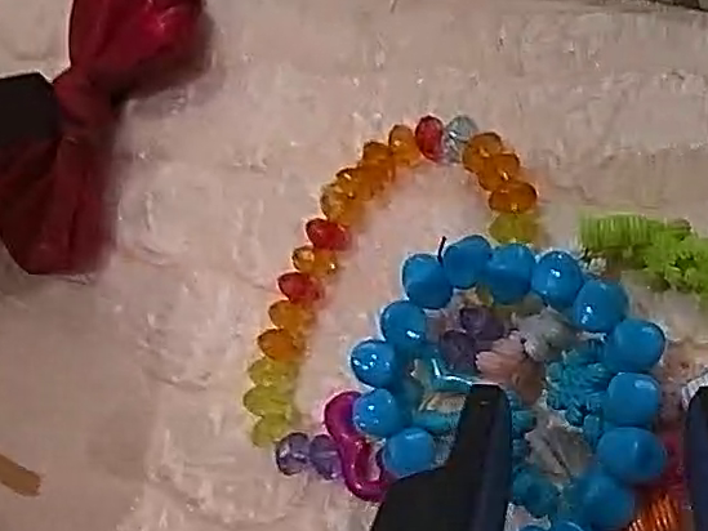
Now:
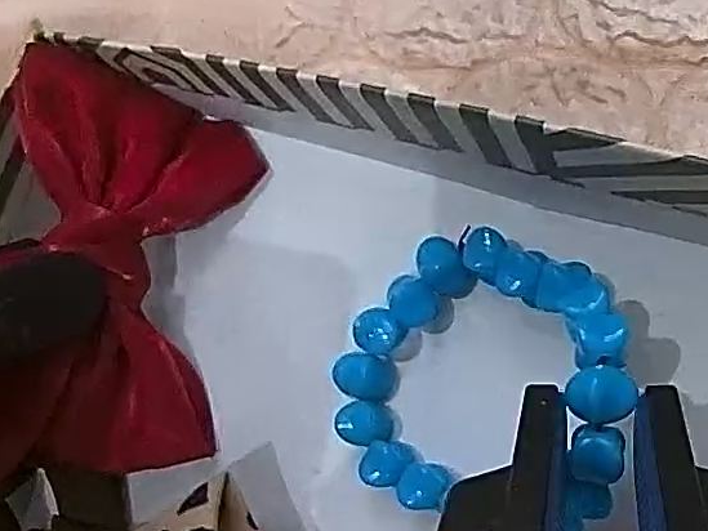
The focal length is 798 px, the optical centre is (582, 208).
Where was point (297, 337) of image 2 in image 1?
out of view
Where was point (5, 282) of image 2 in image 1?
moved
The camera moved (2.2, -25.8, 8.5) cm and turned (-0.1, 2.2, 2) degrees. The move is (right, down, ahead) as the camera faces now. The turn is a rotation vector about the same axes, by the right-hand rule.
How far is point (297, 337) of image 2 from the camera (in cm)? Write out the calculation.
Same point in image 1: out of view, so can't triangulate
Estimated depth ~ 15.7 cm
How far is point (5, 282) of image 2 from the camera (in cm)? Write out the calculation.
Same point in image 1: it moved, so can't triangulate
Estimated depth ~ 12.2 cm
